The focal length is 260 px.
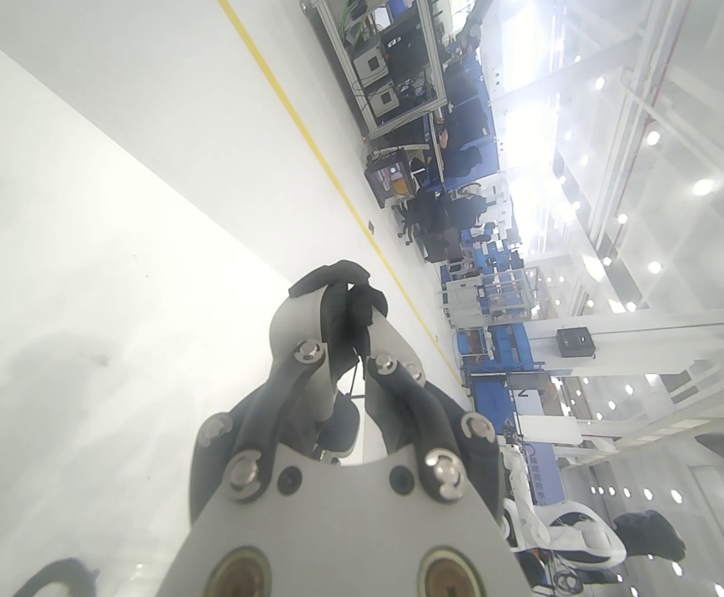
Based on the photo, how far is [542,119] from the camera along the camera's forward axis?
7.65m

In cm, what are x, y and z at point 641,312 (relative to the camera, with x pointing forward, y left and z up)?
(624.9, -640.8, -31.4)

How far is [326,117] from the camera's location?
2.19 m

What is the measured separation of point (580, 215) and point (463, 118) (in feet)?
24.68

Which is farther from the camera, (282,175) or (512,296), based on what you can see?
(512,296)

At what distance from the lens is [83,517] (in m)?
0.18

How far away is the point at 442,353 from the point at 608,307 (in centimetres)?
561.5

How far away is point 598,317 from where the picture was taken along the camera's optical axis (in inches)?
255.42

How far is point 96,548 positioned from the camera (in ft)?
0.61

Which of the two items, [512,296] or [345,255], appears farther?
[512,296]

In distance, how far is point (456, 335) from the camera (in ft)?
23.03

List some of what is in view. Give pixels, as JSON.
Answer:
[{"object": "short strand", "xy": [355, 372]}]

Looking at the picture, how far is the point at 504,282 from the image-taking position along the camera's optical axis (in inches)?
231.01

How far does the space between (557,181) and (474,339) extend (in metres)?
5.51

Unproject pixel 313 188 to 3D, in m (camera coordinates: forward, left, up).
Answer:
(1.838, 0.350, 0.791)

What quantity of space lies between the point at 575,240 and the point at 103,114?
10095mm

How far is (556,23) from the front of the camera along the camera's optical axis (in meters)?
6.28

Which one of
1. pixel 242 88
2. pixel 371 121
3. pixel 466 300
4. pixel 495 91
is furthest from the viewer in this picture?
pixel 495 91
